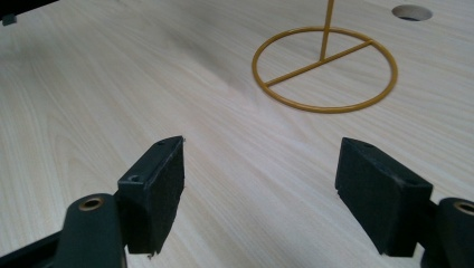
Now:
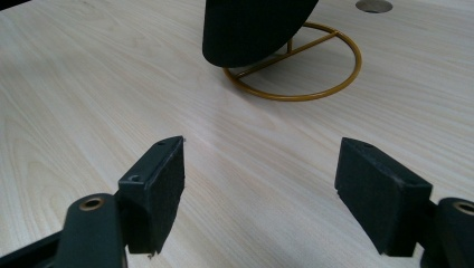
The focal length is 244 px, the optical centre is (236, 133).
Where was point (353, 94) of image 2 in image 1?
[388, 108]
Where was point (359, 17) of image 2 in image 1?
[395, 25]
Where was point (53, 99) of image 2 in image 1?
[89, 98]
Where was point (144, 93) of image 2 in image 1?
[176, 96]
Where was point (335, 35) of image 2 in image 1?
[370, 43]
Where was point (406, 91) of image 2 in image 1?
[445, 108]
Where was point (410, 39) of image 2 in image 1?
[452, 51]
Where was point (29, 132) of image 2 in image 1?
[69, 129]
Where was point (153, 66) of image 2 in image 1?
[185, 69]
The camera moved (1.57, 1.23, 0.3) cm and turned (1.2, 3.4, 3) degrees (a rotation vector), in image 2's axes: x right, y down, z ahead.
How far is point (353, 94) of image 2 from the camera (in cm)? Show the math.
Match in image 1: (388, 108)
Lens distortion: small
With the camera's turn undone = (388, 108) rotated by (-1.2, -3.4, -3) degrees = (367, 107)
Shift in x = 367 - 353 = 14 px
Pixels from centre = 367 - 236 = 131 px
Depth = (focal length * move right - pixels from centre * move ahead) / shift = (244 * 1.57 - 131 * 0.3) / 14 = (383.08 - 39.3) / 14 = 343.78 / 14 = 24.6 cm
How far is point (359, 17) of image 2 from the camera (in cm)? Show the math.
Match in image 1: (395, 25)
Lens distortion: small
With the camera's turn undone = (395, 25) rotated by (-1.2, -3.4, -3) degrees = (368, 27)
Shift in y = 27 - 17 = 10 px
Pixels from centre = 27 - 133 = -106 px
Depth = (focal length * move down - pixels from centre * move ahead) / shift = (244 * 1.23 - (-106) * 0.3) / 10 = (300.12 - (-31.8)) / 10 = 331.92 / 10 = 33.2 cm
